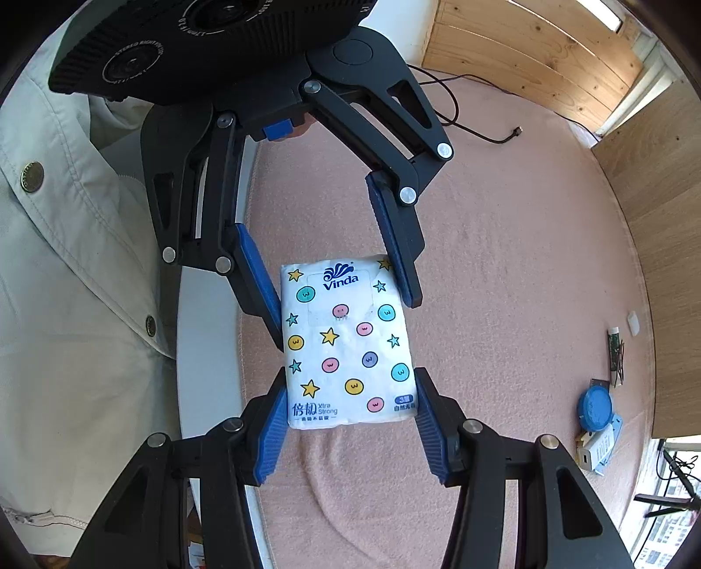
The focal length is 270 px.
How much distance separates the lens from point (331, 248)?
0.217 m

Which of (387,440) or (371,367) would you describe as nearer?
(371,367)

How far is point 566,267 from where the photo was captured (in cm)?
23.0

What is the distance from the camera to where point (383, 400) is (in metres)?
0.098

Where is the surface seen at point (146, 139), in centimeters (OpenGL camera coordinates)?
(-9.3, 7.5, -7.9)

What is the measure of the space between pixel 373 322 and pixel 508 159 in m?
0.308

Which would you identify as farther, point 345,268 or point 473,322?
point 473,322

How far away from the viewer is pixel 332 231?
221mm

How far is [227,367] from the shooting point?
0.190m

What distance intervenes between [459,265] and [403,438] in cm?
15.0

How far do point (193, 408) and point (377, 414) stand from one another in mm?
165

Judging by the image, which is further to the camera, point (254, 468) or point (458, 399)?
point (458, 399)

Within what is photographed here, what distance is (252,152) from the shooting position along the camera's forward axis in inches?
9.45

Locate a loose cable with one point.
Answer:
[494,141]

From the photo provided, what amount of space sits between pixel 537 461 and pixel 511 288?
0.198m

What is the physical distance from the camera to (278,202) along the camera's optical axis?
226 mm

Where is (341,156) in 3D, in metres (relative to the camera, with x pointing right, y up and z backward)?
(-0.010, 0.148, -0.242)

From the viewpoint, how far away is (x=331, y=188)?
232 mm
